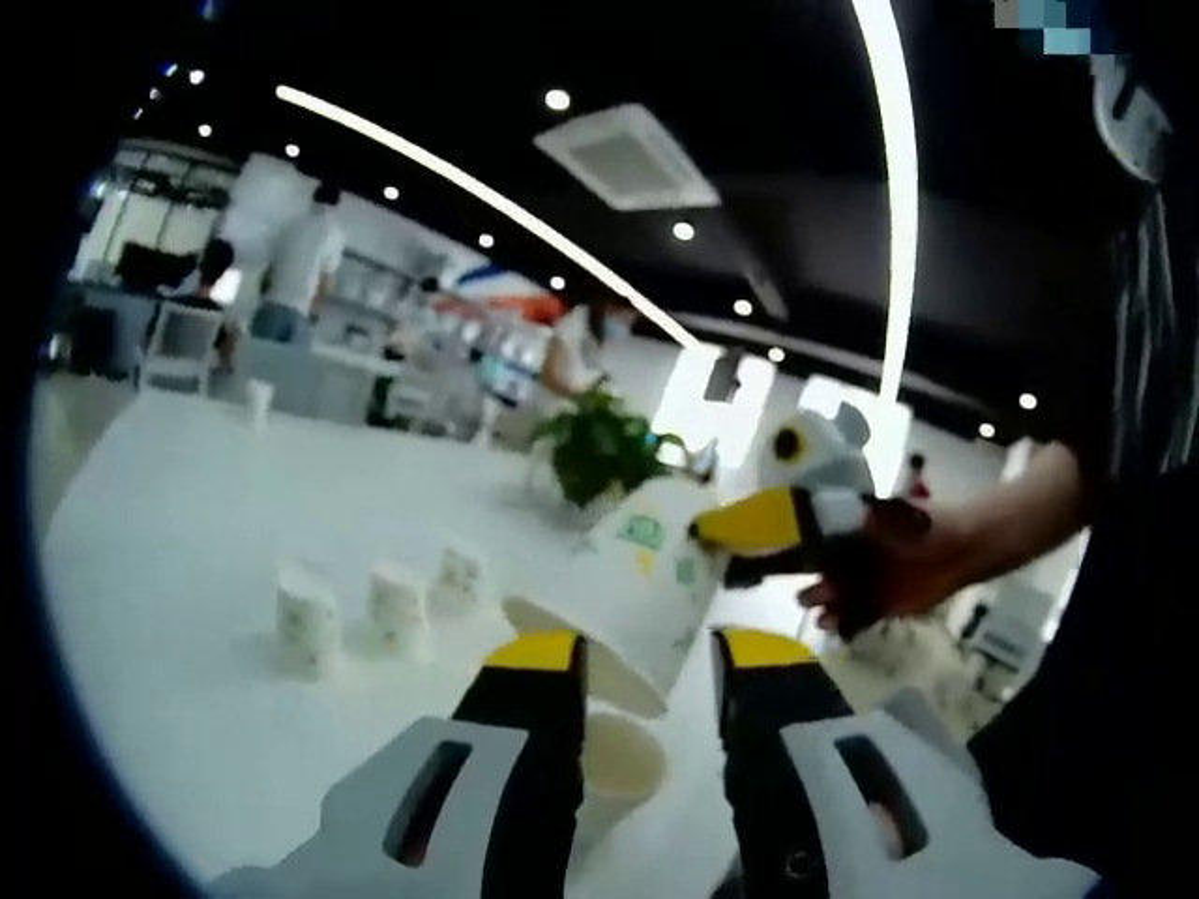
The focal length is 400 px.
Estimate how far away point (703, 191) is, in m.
2.059
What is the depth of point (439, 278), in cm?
433.9
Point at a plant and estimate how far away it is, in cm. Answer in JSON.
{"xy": [606, 448], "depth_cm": 79.4}
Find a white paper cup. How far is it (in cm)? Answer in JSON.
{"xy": [398, 589], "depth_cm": 28.7}
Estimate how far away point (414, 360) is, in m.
2.525
